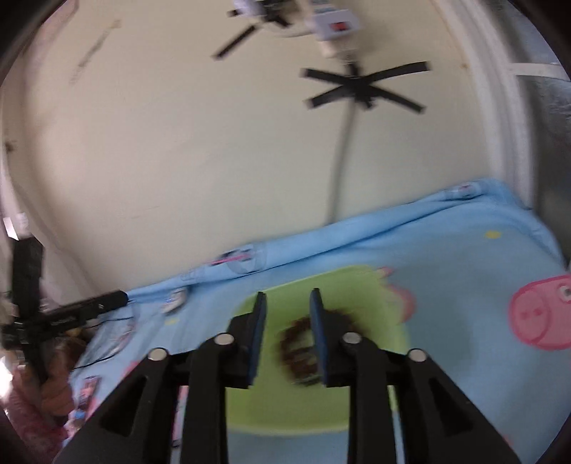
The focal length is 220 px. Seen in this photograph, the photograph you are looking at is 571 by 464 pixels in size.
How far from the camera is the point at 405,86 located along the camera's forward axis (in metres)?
0.257

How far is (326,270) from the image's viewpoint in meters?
0.324

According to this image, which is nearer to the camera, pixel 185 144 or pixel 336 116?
pixel 336 116

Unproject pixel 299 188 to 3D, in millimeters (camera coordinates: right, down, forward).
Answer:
(22, -97, 376)

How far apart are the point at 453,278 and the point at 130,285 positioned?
806mm

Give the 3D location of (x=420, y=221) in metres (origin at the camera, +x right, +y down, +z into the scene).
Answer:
(0.215, -0.037, 0.309)

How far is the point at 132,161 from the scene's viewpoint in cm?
37.4

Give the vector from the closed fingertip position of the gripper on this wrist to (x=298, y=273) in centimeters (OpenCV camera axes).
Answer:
(1.6, 1.0, 21.9)

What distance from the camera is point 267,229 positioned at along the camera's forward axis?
1.384ft

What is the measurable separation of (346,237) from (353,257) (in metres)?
0.047

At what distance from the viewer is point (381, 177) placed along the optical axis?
0.346 m

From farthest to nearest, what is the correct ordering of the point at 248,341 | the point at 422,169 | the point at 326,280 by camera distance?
the point at 422,169
the point at 326,280
the point at 248,341

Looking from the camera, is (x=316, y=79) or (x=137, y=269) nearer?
(x=316, y=79)

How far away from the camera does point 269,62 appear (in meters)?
0.268

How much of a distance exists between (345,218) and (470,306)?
0.243 metres

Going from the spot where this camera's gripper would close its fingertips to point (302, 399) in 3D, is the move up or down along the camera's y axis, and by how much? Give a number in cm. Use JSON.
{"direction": "down", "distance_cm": 10.3}

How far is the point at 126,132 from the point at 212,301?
1.352 feet

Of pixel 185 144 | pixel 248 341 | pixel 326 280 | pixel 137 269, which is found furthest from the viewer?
pixel 137 269

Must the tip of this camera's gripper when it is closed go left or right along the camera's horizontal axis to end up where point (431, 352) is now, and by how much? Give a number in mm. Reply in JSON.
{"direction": "right", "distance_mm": 126}

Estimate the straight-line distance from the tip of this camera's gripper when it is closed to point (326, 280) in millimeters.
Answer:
102

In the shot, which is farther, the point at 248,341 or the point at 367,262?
the point at 367,262

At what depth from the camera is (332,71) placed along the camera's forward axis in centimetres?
26.6

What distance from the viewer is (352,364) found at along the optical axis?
64 mm

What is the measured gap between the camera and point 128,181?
15.69 inches

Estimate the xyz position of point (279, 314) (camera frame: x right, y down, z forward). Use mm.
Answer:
(-8, 78, 236)

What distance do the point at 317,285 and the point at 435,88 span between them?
391 millimetres

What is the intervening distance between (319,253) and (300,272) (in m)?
0.051
